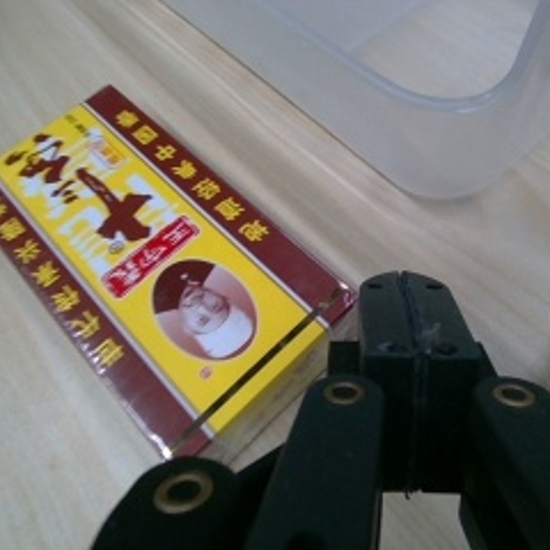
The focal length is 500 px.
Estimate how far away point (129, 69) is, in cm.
20.8
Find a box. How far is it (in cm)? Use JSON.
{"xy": [198, 308], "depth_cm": 12.7}
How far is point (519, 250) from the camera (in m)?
0.155
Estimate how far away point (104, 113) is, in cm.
16.6
